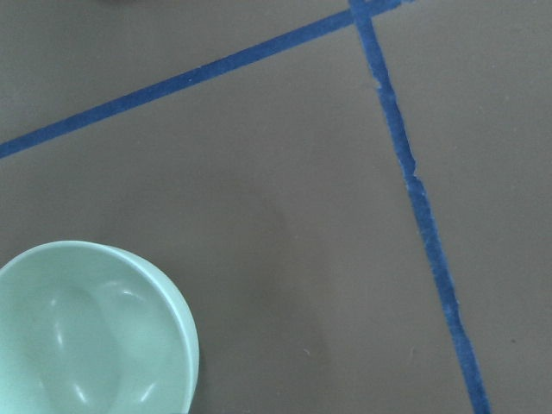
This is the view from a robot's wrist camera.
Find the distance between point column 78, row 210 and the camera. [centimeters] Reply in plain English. Seen from the camera, point column 78, row 210 lies at a depth of 27.6 centimeters.
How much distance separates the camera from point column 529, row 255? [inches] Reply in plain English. Seen from the camera, point column 529, row 255 lies at a depth of 9.0 inches.
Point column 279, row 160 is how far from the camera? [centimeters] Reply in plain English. Point column 279, row 160 appears at a camera distance of 25.3 centimeters.
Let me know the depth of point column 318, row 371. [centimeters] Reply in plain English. In camera coordinates, point column 318, row 371 has a depth of 25.0 centimeters.
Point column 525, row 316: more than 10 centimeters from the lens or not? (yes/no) Yes
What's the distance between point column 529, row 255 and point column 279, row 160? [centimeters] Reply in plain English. Point column 529, row 255 and point column 279, row 160 sit about 15.6 centimeters from each other.
